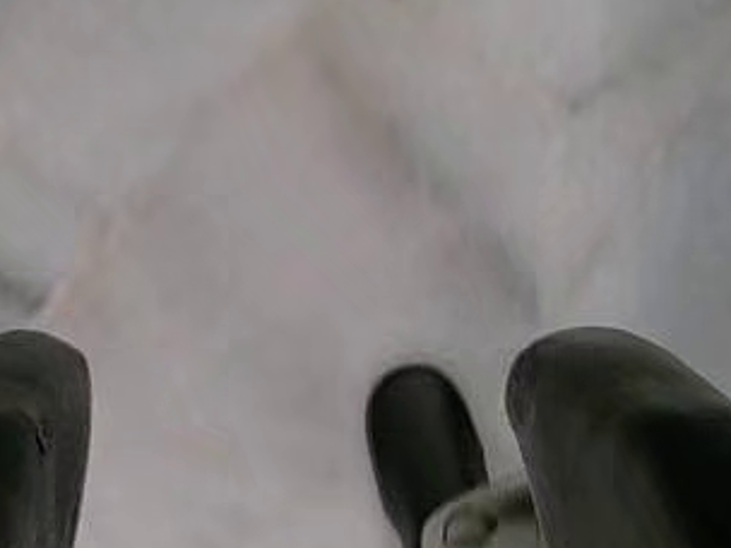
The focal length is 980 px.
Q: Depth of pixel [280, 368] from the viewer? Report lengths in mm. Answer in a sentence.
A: The camera's distance to pixel [280, 368] comes out to 669 mm.
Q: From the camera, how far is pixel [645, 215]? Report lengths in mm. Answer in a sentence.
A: The distance between the lens and pixel [645, 215] is 689 mm.
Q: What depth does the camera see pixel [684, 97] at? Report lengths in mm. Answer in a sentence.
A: The depth of pixel [684, 97] is 697 mm.
